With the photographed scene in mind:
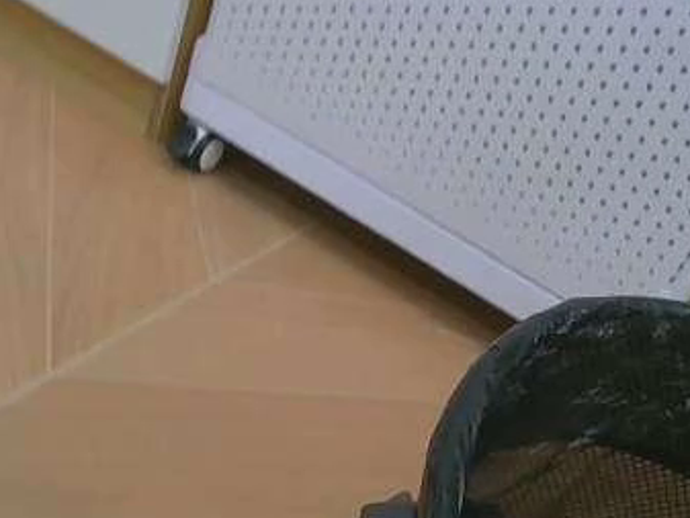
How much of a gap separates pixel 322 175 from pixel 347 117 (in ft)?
0.216

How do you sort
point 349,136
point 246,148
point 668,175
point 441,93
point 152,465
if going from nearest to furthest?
point 152,465 < point 668,175 < point 441,93 < point 349,136 < point 246,148

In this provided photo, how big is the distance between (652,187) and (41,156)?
22.92 inches

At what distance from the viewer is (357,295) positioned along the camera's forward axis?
823mm

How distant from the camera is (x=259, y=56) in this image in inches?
32.65

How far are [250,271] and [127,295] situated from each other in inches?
5.35

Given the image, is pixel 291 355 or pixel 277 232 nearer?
pixel 291 355

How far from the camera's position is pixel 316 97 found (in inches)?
32.02

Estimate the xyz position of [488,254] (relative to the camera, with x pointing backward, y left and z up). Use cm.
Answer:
(-77.4, -13.7, 0.3)

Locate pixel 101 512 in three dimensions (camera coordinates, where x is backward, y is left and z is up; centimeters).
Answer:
(-51.0, 15.6, -16.2)

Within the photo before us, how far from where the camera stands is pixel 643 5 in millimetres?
644

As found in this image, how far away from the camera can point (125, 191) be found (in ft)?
2.727

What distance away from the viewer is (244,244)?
2.720 feet

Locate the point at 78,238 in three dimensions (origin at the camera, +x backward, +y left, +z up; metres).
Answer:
(-0.743, 0.239, 0.017)

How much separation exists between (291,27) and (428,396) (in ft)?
1.233

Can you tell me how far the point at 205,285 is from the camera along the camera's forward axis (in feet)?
2.465

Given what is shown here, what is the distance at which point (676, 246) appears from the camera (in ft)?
2.264

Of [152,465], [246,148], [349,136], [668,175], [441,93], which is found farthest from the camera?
[246,148]

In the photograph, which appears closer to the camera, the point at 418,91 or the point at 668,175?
the point at 668,175

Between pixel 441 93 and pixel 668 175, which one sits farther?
pixel 441 93

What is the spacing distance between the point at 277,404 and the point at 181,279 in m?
0.164

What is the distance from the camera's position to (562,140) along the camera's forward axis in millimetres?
708

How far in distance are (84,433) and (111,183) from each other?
0.343 metres
